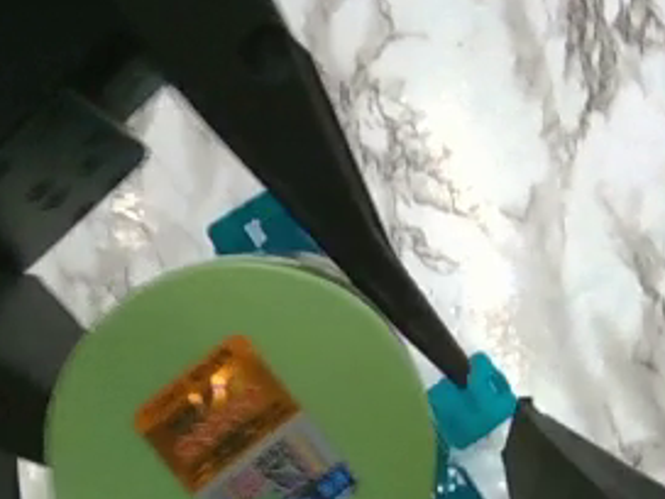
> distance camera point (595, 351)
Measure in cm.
about 42 cm
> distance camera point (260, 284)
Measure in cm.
about 12 cm
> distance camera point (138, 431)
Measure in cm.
about 12 cm
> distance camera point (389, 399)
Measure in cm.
about 12 cm
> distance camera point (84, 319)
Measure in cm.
about 45 cm
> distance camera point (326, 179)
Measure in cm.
about 16 cm
